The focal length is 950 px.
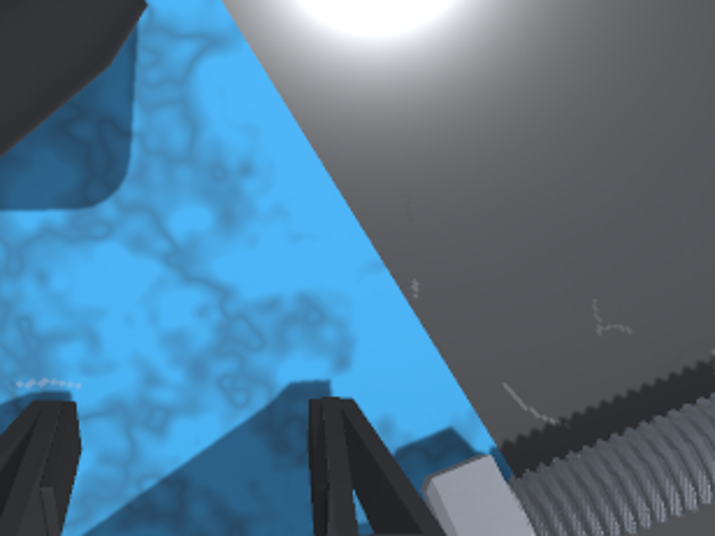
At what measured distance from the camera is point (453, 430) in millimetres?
122

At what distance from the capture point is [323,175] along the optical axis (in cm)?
10.9

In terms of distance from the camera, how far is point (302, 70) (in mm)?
106

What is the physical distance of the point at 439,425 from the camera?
0.400ft

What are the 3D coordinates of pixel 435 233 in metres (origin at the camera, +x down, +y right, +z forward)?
(-0.004, 0.009, 0.115)

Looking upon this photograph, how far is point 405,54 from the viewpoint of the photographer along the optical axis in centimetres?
10.8

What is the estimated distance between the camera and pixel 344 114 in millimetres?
108

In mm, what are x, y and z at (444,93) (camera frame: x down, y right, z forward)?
(-20, 10, 110)

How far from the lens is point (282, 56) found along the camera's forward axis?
10.5 cm

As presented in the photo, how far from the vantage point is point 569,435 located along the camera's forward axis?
0.126 m

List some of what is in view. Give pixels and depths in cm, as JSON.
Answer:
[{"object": "bolt", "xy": [653, 472], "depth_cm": 11.3}]
